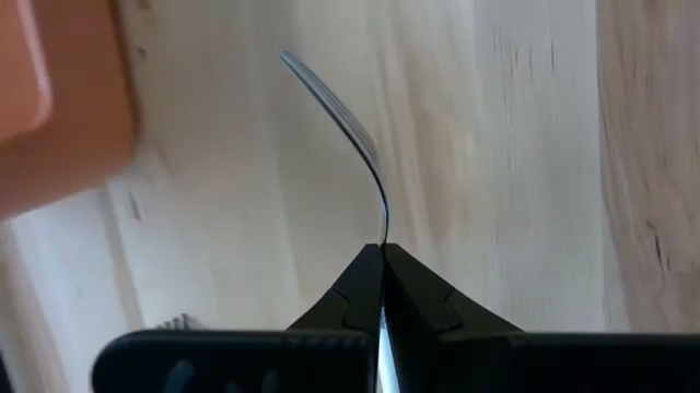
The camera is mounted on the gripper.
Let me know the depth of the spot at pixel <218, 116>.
The camera is 155 mm from the spot at pixel <218, 116>.
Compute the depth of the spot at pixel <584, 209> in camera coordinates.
Around 140 mm.
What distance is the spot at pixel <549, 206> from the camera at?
I'd estimate 142 mm.
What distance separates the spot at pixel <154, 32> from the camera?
Its depth is about 152 mm.
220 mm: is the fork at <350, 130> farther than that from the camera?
No
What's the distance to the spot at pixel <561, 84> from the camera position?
Its depth is about 133 mm.
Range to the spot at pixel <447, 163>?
Estimated at 145 mm.
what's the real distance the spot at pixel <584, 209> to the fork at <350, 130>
99 mm or so.
